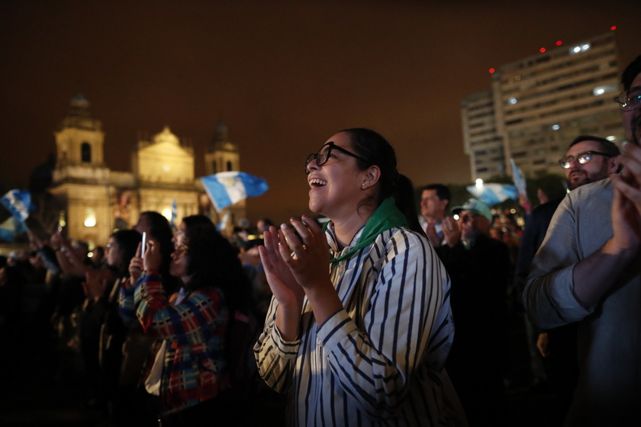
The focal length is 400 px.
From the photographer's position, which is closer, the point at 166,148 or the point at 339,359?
the point at 339,359

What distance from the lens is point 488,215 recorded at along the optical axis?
14.8 feet

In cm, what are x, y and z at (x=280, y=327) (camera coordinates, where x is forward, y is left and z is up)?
(168, 17, -48)

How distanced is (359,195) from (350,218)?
0.12 meters

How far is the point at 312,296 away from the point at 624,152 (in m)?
1.14

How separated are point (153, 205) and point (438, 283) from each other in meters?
66.5

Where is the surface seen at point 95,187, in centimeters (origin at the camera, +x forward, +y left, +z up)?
(5619, 3150, 358)

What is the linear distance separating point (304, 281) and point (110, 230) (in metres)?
63.4

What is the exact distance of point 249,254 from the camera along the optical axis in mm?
6070

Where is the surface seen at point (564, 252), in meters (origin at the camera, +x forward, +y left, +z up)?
(1.66, -1.01, -0.16)

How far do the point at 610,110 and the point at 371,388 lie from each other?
9088cm

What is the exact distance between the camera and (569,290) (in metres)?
1.47

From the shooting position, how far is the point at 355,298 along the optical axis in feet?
5.31

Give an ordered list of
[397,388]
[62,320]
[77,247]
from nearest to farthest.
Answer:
[397,388] < [62,320] < [77,247]

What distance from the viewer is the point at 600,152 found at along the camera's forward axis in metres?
3.17

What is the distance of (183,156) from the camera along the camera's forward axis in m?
68.6

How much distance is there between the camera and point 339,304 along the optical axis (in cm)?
144

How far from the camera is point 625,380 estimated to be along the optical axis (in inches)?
55.1

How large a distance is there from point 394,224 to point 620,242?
78 centimetres

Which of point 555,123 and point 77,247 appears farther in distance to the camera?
point 555,123

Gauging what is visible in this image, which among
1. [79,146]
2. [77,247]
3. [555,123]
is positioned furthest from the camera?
[555,123]

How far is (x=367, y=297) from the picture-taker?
157 centimetres

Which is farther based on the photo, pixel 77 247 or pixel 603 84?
pixel 603 84
